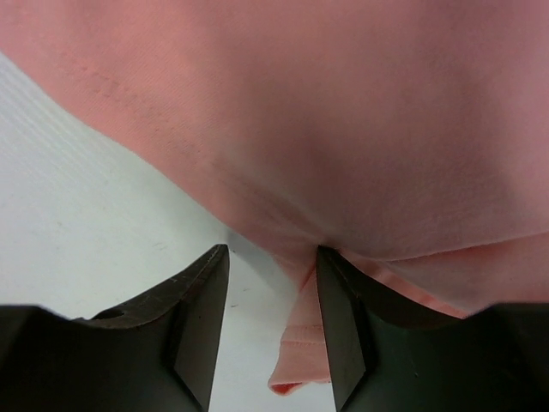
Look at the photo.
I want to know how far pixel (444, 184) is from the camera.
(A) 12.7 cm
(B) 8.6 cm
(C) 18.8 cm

A

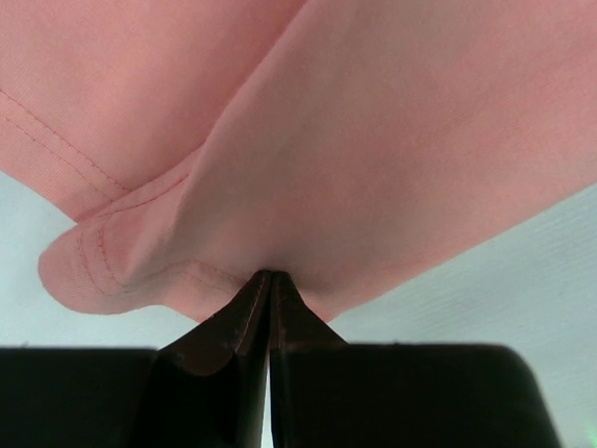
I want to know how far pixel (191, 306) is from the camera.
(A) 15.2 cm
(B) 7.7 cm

A

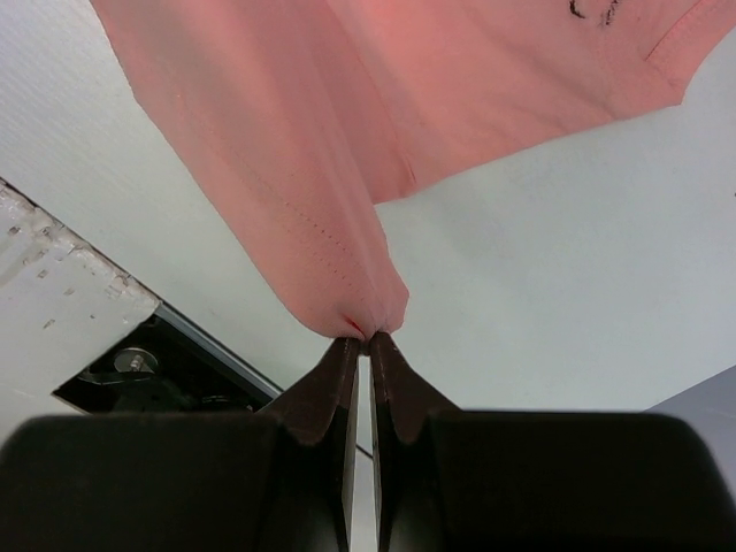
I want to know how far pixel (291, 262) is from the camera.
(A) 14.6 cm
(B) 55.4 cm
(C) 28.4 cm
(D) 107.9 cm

A

